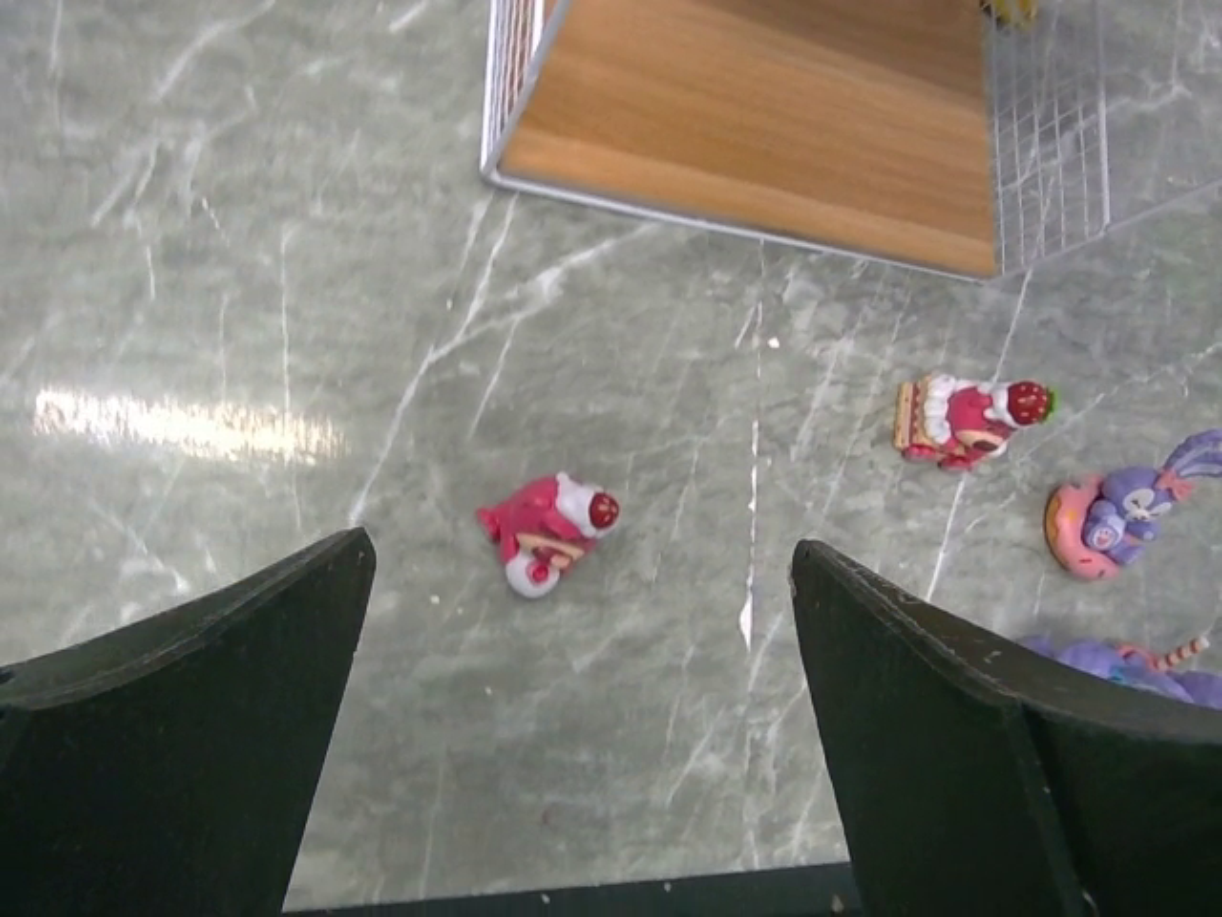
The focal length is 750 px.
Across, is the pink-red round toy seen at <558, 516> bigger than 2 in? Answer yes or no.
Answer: No
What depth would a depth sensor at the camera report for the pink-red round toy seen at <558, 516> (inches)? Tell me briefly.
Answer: It's about 10.8 in away.
